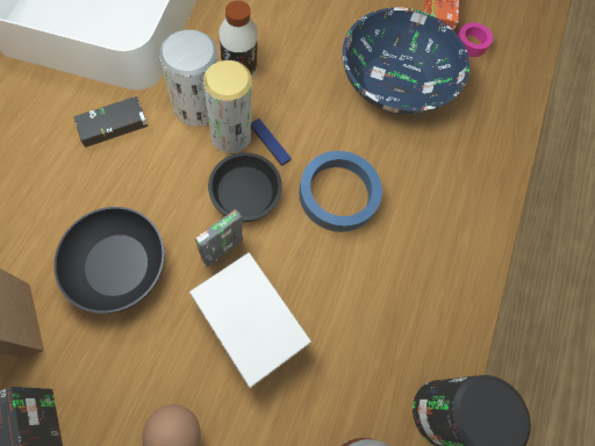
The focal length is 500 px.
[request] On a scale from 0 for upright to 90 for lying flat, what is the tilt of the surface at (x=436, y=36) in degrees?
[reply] about 27 deg
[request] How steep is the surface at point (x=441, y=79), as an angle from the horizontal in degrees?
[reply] about 49 deg
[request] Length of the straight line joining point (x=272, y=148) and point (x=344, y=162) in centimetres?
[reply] about 9 cm
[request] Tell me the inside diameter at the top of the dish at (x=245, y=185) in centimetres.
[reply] about 8 cm
